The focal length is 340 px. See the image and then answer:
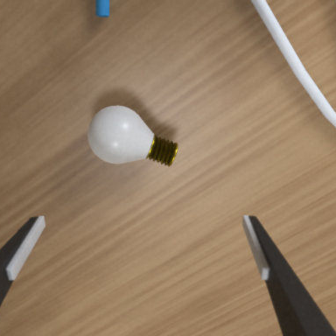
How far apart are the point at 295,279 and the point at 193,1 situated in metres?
0.167

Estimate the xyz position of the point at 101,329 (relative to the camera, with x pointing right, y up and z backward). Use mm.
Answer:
(-61, -149, -316)

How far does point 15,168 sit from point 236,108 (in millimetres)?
161

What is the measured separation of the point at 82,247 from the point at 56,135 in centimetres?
9.7

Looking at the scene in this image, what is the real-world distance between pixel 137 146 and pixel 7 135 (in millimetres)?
96

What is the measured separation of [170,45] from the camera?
21.3 cm

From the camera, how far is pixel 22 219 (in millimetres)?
263

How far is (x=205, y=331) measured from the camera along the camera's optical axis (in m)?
0.321

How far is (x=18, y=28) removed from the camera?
0.206 m

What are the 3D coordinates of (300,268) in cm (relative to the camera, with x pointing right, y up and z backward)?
(11.1, -8.4, -29.1)

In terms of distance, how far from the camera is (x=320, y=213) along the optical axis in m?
0.268

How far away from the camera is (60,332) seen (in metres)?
0.317

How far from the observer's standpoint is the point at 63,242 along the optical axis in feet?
0.897

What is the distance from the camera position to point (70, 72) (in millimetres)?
218

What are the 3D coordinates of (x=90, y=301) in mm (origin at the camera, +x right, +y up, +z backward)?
(-68, -117, -301)

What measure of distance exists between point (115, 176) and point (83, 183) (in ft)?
0.080

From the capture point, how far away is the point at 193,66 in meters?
0.218
